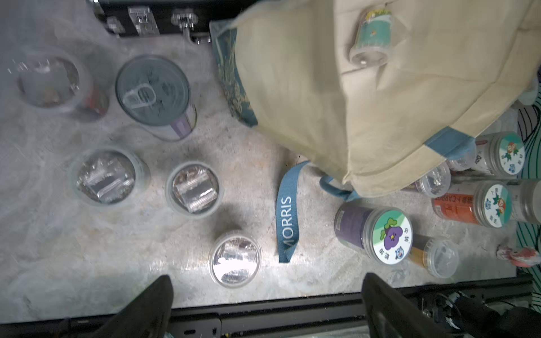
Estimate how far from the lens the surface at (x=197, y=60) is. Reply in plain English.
Measured from the camera, the surface at (x=197, y=60) is 29.0 centimeters away.
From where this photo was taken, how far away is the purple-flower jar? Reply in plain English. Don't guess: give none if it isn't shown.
Relative to the camera, the purple-flower jar sits at a depth of 27.9 centimeters.
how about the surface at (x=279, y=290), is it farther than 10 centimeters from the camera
Yes
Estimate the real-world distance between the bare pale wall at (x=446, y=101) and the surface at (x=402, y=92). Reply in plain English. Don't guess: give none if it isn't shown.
none
